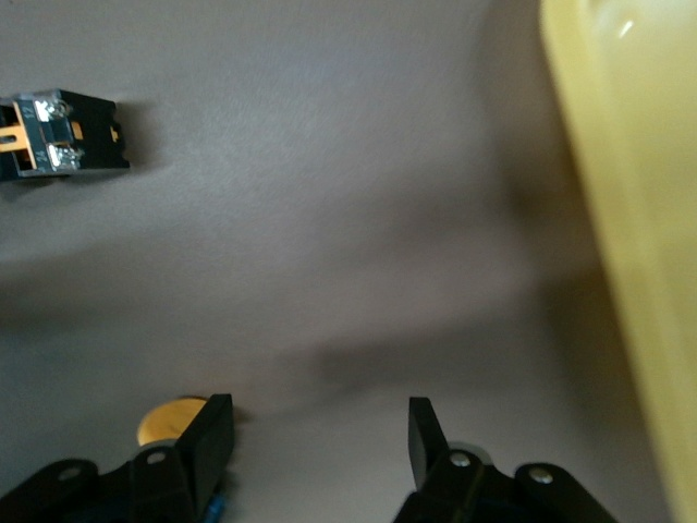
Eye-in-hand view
**camera to the yellow-capped button near (173, 420) distance pls**
roughly 7.7 inches

**Depth estimate for the spot at (416, 360), please.**
roughly 7.6 inches

**Could you tell me how far apart the spot at (416, 360) and the yellow-capped button near (173, 420) really are?**
roughly 4.6 inches

**Say how far the spot at (581, 49) is from the spot at (370, 257).**
roughly 4.4 inches

**depth from camera for the spot at (146, 474)**
roughly 4.2 inches

